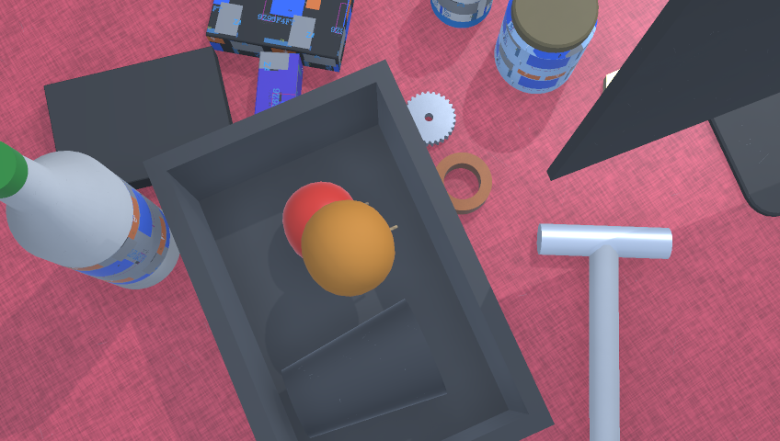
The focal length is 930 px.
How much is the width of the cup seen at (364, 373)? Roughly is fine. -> Best guess: 0.07 metres.
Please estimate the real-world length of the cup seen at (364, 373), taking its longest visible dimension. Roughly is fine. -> close to 0.11 metres
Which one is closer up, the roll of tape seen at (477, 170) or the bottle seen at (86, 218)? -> The bottle, it seems.
